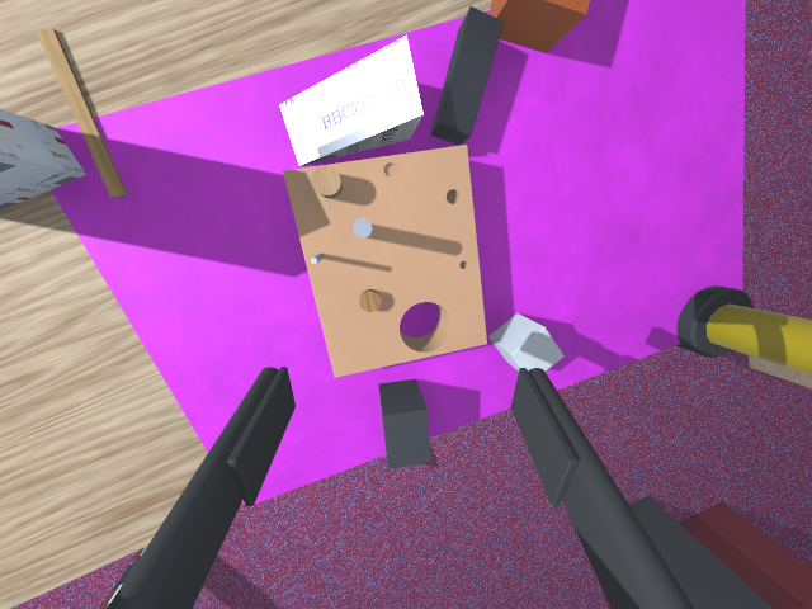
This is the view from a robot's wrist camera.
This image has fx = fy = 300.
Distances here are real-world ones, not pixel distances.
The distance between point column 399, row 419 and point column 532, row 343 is 15.0 centimeters.
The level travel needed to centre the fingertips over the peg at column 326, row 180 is 10.3 centimeters.
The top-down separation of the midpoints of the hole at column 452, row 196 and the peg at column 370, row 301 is 11.7 centimeters.
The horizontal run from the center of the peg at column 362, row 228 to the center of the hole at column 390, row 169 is 5.5 centimeters.
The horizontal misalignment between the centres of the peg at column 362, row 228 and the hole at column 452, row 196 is 8.5 centimeters.
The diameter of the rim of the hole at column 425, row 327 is 5.1 centimeters.
